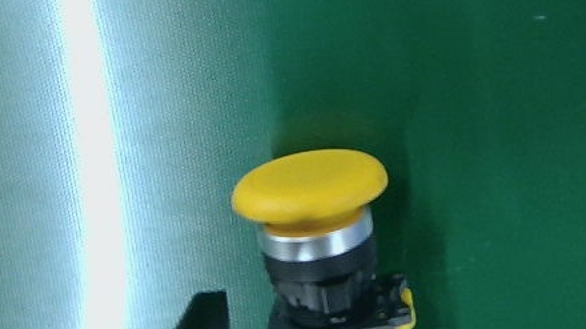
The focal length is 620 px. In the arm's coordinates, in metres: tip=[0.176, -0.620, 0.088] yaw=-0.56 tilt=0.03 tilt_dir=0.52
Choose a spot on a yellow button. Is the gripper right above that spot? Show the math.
Yellow button: at (309, 192)
Spot straight below the gripper: (413, 302)
Offset right in the picture ≈ -0.026 m
Offset up in the picture ≈ 0.032 m
Picture right, in the arm's axes = (cos(yaw), sin(yaw)) = (cos(-0.56), sin(-0.56)) = (0.847, -0.531)
Picture up, in the arm's axes = (-sin(yaw), cos(yaw)) = (0.531, 0.847)
Move = offset right × picture right + offset up × picture up = -0.026 × (0.847, -0.531) + 0.032 × (0.531, 0.847) = (-0.005, 0.041) m
Target = tip + move = (0.176, -0.620) + (-0.005, 0.041) = (0.171, -0.579) m
Length of the move = √((-0.005)² + 0.041²) = 0.041 m
Lined up (within 0.02 m)? 0.041 ≥ 0.02, so no
